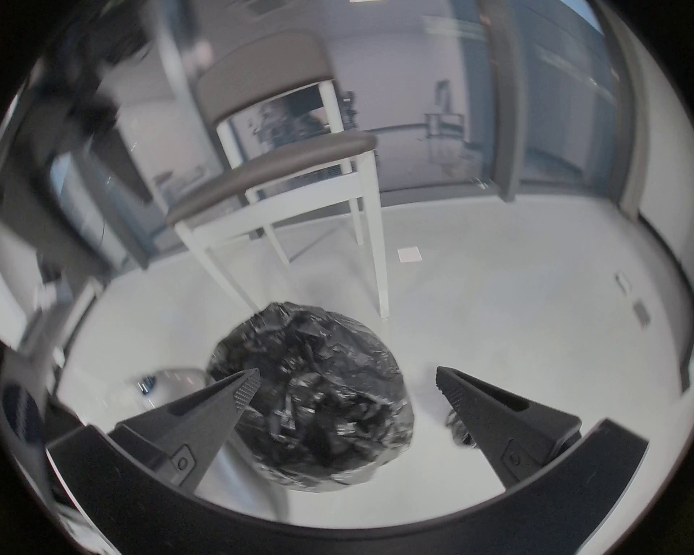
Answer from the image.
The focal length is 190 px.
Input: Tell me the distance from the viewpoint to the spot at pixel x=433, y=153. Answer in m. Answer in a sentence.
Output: Its depth is about 0.818m.
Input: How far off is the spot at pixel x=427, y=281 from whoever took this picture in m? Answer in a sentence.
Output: The spot at pixel x=427, y=281 sits about 0.579m away.
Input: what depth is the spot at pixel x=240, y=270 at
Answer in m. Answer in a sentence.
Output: I'd estimate 0.859m.
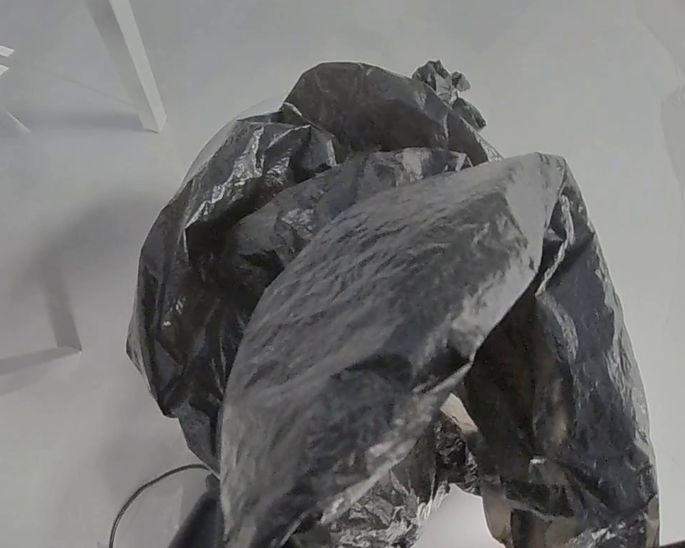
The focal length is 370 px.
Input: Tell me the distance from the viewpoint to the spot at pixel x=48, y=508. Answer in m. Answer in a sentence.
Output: Its depth is about 0.329m.
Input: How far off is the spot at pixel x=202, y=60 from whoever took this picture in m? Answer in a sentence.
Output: The spot at pixel x=202, y=60 sits about 0.457m away.
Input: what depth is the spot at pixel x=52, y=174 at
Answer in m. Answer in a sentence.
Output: I'd estimate 0.377m.
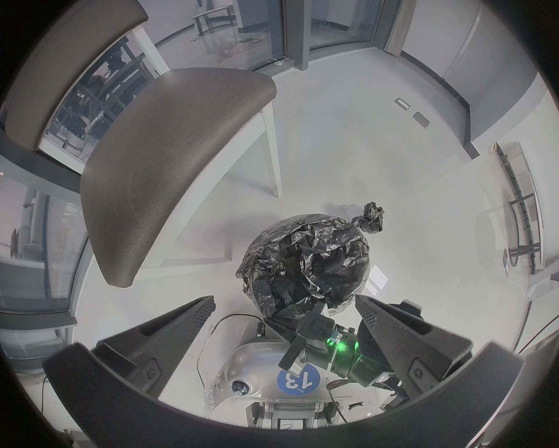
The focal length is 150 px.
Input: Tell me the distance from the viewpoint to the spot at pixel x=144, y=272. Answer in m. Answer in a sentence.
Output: Its depth is about 0.185m.
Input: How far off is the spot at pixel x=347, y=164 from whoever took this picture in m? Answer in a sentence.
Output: The spot at pixel x=347, y=164 sits about 0.604m away.
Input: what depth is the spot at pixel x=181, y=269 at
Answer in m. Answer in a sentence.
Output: I'd estimate 0.284m.
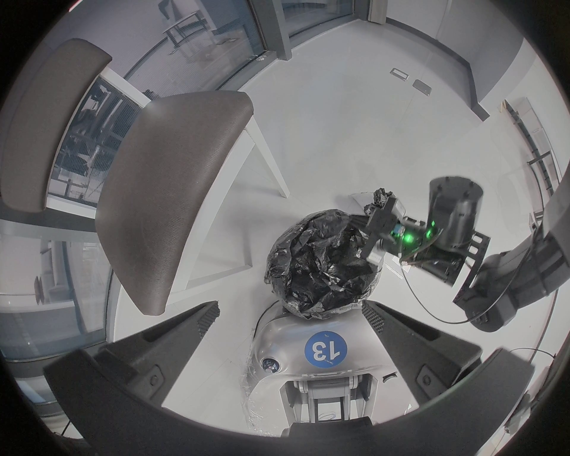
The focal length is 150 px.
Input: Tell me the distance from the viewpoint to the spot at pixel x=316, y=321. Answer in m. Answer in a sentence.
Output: Its depth is about 0.324m.
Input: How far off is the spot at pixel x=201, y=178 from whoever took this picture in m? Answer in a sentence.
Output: The spot at pixel x=201, y=178 sits about 0.172m away.
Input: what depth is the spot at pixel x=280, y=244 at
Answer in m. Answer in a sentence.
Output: I'd estimate 0.338m.
